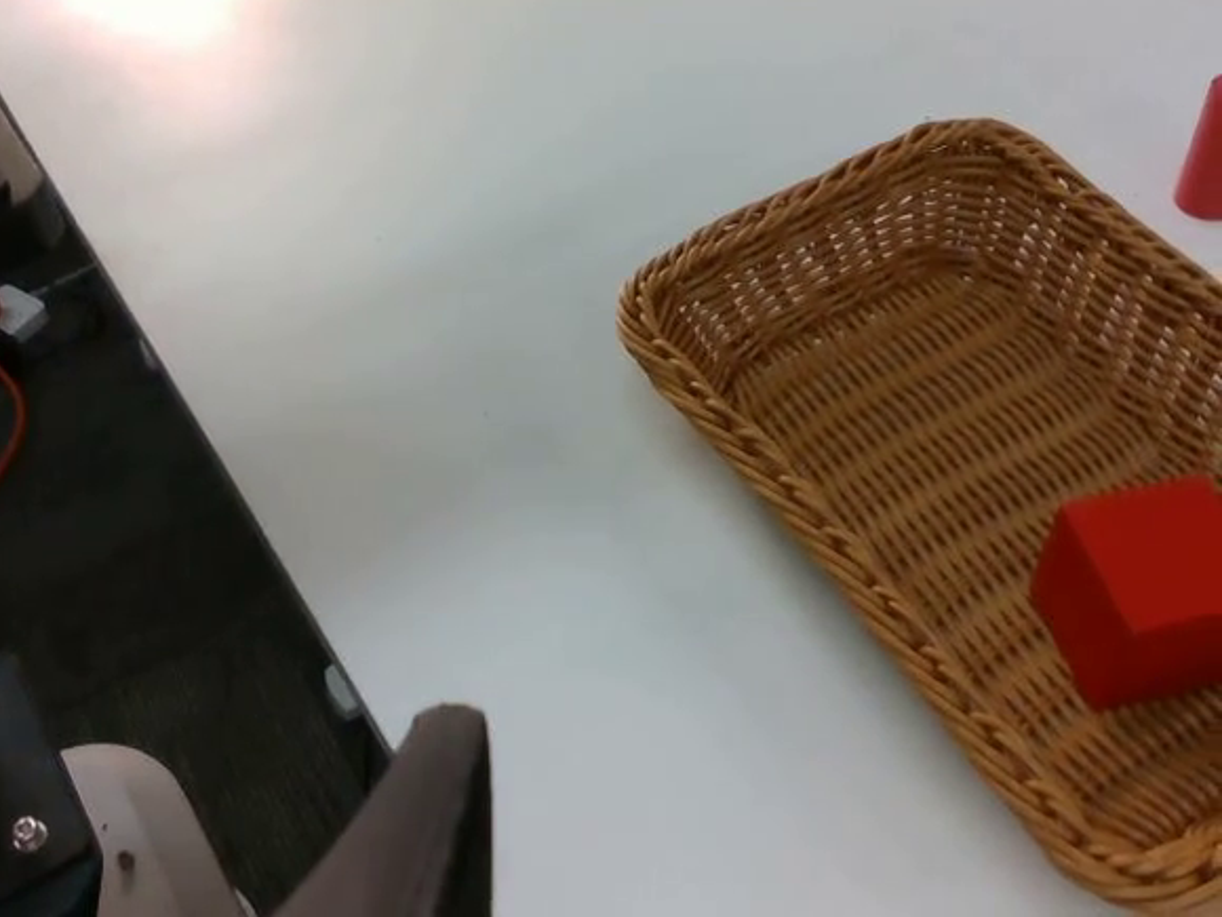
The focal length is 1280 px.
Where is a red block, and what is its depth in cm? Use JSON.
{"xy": [1126, 591], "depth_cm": 37.8}
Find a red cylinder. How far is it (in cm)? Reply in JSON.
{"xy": [1201, 178], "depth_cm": 57.7}
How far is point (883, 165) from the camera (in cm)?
52.4
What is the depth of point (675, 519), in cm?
49.2
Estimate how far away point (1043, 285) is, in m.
0.517
